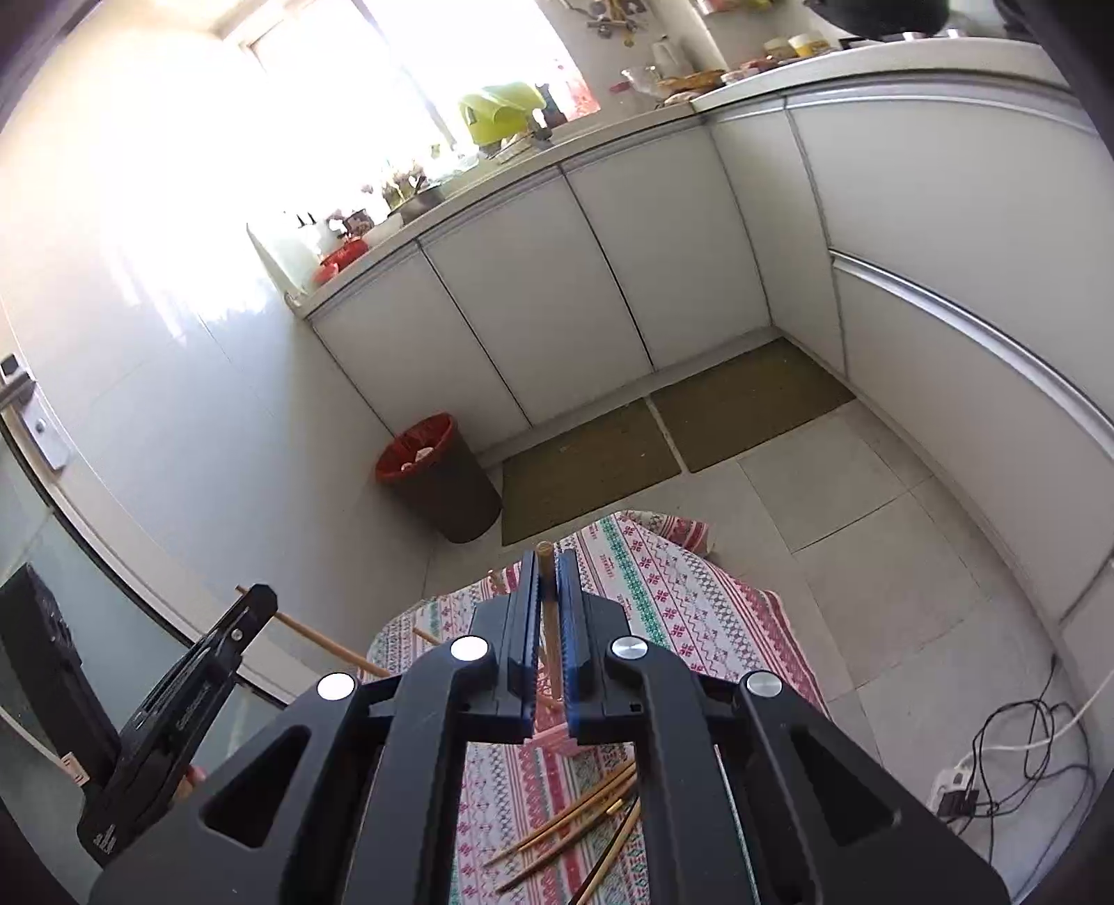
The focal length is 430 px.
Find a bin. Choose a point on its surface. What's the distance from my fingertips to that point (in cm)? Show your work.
Where the fingertips would meet: at (553, 578), depth ≈ 12.9 cm
Bin: at (443, 485), depth ≈ 107.0 cm
Ahead = object depth − fingertip depth = 107.0 − 12.9 = 94.1 cm
Right of the fingertips ≈ -27.3 cm
Down from the fingertips ≈ 2.9 cm
Straight-line distance = √(ahead² + right² + down²) = √(94.1² + (-27.3)² + 2.9²) = 98.0 cm
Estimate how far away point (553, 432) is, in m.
1.33
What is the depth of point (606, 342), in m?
1.15
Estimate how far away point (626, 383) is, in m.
1.24
